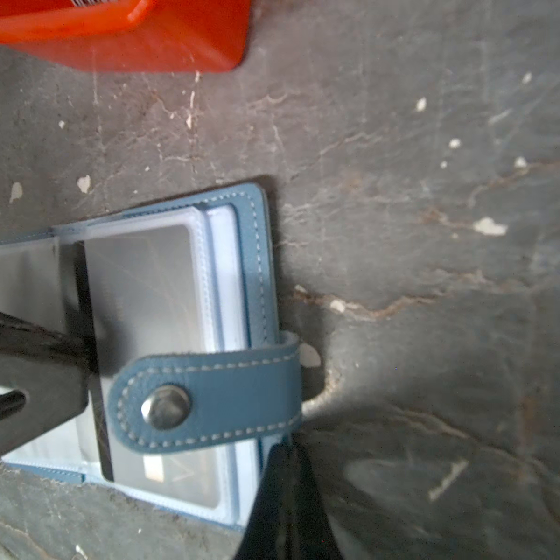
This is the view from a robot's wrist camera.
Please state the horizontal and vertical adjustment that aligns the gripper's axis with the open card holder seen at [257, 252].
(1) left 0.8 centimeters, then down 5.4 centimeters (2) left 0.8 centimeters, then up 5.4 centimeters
(2)
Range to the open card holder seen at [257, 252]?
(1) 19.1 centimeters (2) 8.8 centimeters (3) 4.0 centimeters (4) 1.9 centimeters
(2)
